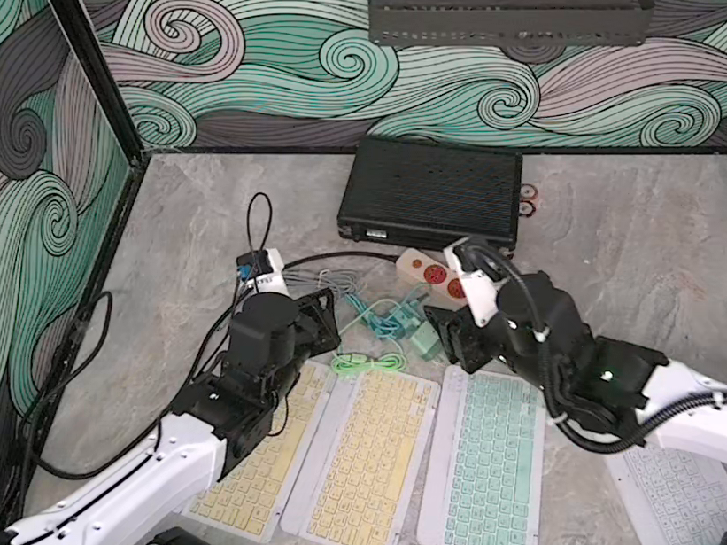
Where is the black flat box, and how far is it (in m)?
(471, 188), 1.132 m
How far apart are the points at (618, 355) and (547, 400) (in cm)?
8.4
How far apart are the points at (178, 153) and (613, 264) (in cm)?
83.8
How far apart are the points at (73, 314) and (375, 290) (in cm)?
50.0
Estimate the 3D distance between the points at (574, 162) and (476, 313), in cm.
61.3
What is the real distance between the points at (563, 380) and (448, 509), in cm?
33.5
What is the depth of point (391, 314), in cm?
97.3
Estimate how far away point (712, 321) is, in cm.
101.5
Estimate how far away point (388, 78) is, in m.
1.163
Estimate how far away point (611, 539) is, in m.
0.803
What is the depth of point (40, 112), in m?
0.979
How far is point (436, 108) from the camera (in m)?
1.209
